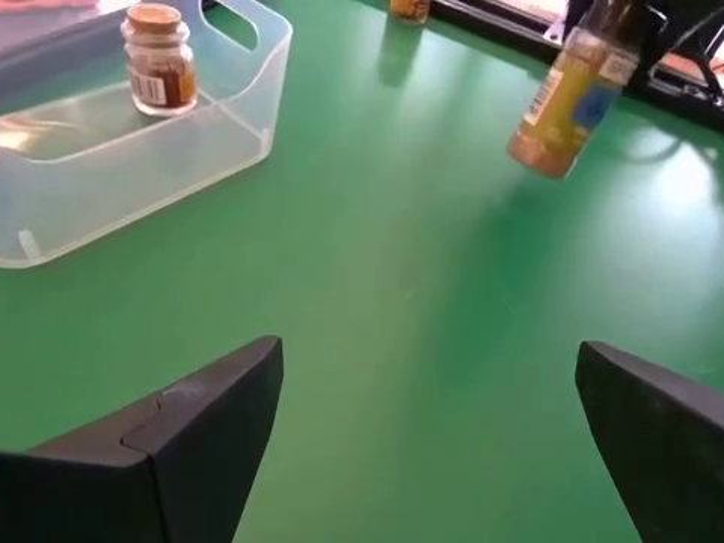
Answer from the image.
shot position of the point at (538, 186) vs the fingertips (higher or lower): higher
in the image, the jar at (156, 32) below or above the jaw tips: above
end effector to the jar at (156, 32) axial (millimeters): 222
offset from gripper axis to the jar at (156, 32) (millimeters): left by 142 / up by 94
